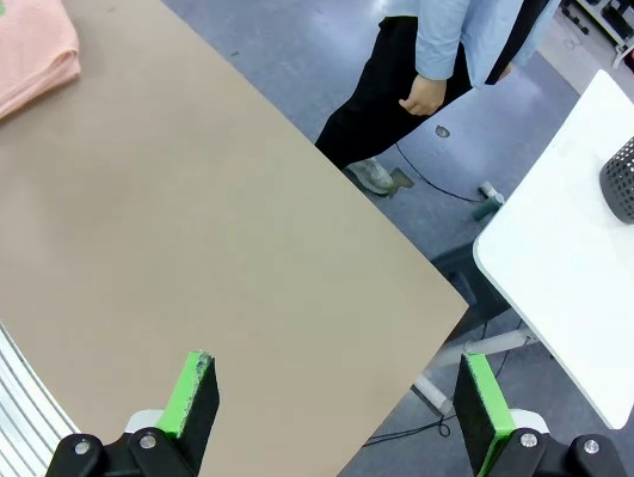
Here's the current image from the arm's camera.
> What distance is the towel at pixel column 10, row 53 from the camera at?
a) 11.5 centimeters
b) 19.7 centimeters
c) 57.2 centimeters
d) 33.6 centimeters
c
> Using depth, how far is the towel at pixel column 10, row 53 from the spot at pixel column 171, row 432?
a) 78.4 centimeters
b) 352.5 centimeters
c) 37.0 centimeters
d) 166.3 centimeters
a
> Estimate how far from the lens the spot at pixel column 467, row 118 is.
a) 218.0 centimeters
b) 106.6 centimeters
a
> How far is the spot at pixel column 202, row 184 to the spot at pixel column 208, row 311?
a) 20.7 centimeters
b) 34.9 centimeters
a
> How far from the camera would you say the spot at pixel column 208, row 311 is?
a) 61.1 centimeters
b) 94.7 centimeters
a
